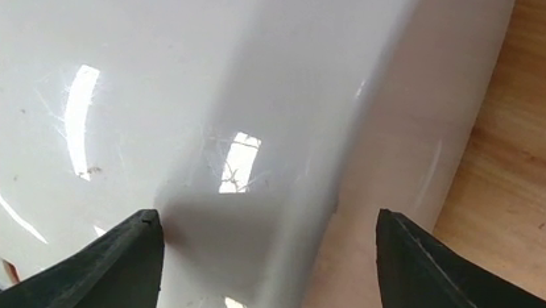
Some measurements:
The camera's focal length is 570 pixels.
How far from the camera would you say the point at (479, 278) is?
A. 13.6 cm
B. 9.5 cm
B
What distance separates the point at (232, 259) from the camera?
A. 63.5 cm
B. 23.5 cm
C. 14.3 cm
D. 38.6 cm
C
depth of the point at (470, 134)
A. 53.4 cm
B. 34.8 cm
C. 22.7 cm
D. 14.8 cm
B
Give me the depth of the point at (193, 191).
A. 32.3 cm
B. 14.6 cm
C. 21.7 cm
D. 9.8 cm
B
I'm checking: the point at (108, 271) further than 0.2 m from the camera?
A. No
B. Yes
A
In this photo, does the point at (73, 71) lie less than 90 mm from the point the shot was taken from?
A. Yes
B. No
B
